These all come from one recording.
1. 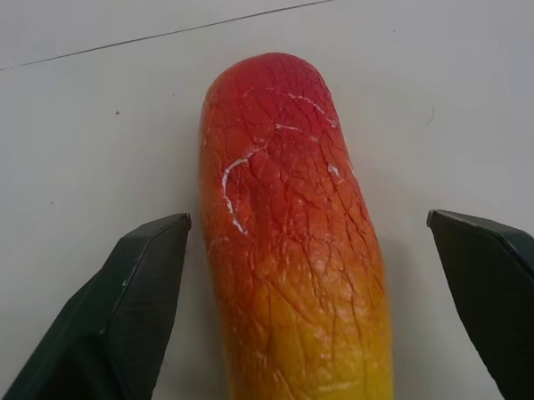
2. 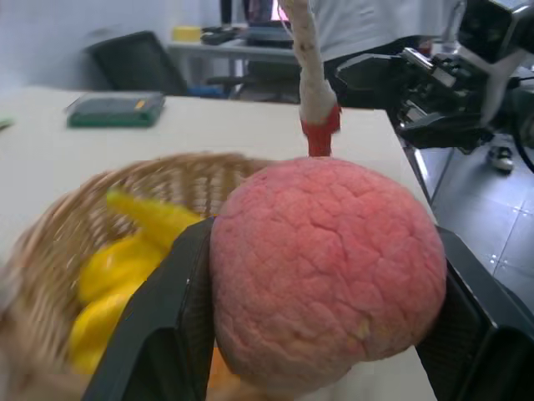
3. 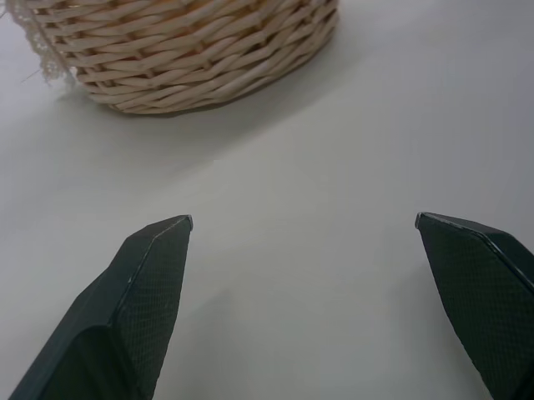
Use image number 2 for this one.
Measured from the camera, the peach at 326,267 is 6.1 cm away.
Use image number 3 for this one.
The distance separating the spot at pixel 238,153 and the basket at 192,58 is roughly 5.7 cm.
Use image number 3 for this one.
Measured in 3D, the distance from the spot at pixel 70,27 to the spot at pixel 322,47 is 15.6 cm.
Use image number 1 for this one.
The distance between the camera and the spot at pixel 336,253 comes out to 7.2 cm.
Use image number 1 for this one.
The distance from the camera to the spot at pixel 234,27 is 17.4 cm.
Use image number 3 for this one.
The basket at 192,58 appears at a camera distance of 17.6 cm.
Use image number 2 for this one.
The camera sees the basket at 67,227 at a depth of 21.4 cm.
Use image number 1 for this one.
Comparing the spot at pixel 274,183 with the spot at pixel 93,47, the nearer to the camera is the spot at pixel 274,183.
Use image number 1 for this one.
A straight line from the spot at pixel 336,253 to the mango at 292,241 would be 0.9 cm long.
